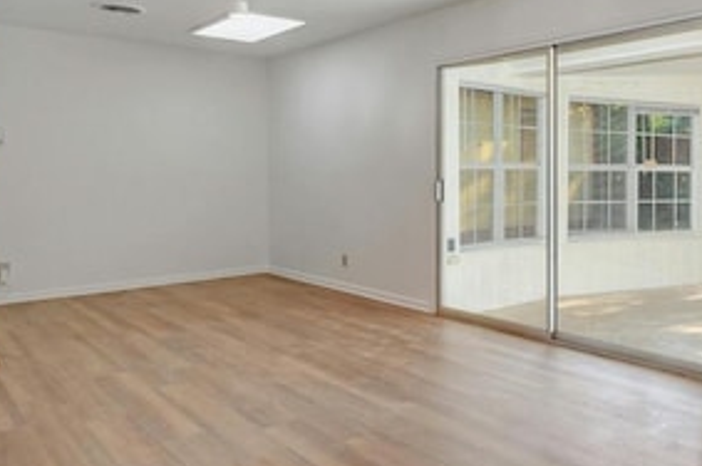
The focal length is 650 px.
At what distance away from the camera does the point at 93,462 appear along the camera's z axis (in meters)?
3.28

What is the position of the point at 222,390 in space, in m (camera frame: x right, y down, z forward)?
(-0.66, 0.87, 4.09)

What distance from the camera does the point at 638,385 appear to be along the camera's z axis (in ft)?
11.6

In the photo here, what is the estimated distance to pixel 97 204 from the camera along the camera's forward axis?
755cm

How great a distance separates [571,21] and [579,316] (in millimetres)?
2134

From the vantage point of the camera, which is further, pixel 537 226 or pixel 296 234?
pixel 296 234

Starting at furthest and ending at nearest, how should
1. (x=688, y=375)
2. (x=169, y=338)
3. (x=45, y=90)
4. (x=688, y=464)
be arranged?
(x=45, y=90) → (x=169, y=338) → (x=688, y=375) → (x=688, y=464)

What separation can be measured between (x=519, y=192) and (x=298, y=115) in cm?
325

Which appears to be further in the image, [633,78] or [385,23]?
[385,23]

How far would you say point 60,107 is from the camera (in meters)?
7.29

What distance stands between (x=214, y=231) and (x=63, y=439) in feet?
15.5

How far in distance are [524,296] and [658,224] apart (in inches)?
48.2

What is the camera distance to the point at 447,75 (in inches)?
217

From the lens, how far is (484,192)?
556cm

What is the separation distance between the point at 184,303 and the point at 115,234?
4.52ft

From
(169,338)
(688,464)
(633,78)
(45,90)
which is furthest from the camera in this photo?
(45,90)

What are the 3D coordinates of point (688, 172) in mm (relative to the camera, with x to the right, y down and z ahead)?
(2184, -385, 3860)

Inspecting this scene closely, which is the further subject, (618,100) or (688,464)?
(618,100)

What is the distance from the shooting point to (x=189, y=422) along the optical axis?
363cm

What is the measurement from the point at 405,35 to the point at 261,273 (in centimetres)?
367

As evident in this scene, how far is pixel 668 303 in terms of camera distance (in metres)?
4.29

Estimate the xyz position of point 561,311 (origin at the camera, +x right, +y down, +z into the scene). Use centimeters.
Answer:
(155, 58, 465)

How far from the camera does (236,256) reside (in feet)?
27.5
